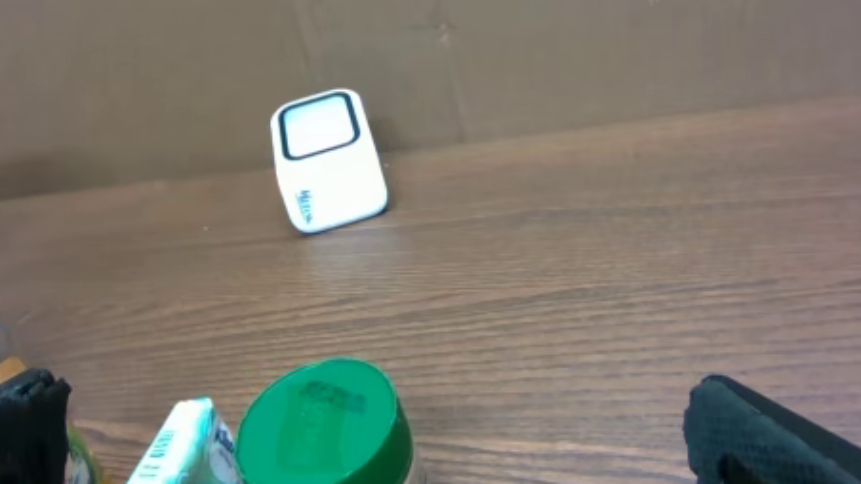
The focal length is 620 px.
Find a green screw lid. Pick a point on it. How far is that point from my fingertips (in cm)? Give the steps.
Where the fingertips would meet: pixel (391, 405), depth ≈ 9.5 cm
Green screw lid: pixel (324, 435), depth ≈ 23.0 cm
Ahead = object depth − fingertip depth = 23.0 − 9.5 = 13.5 cm
Right of the fingertips ≈ -2.5 cm
Down from the fingertips ≈ 6.1 cm
Distance = √(ahead² + right² + down²) = √(13.5² + (-2.5)² + 6.1²) = 15.0 cm
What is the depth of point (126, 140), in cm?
80.6
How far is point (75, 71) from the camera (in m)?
0.776
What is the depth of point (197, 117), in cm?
74.9
